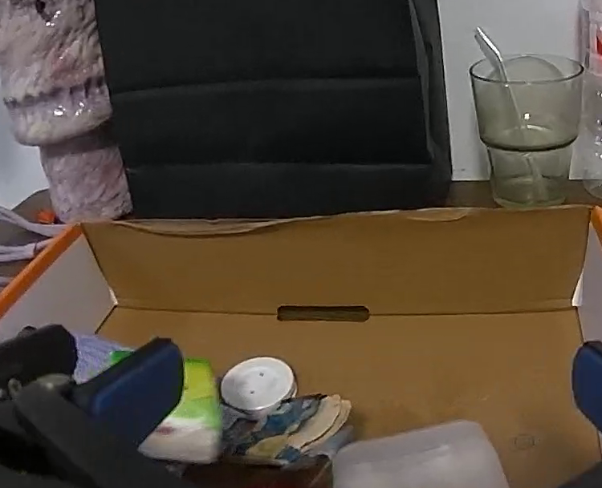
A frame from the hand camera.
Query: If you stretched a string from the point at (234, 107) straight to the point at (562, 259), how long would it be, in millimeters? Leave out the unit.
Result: 254
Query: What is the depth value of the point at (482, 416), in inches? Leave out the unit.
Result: 11.1
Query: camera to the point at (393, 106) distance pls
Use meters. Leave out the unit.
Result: 0.383
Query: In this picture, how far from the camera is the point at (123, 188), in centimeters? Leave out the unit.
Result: 55.6
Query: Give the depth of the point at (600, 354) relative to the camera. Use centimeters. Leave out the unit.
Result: 11.7
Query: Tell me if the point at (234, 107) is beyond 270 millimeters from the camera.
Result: yes
